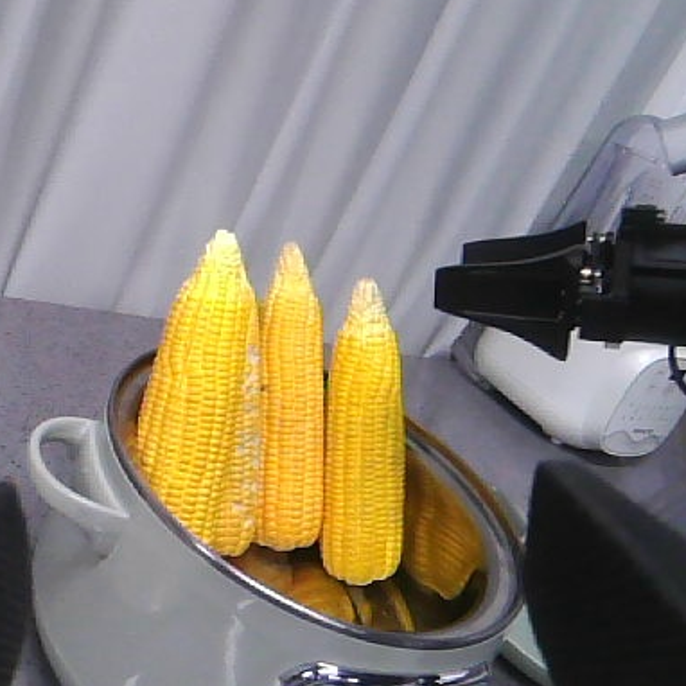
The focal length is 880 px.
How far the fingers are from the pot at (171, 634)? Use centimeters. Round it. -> 28
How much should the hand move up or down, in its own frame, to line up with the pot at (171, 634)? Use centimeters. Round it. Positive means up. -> -20
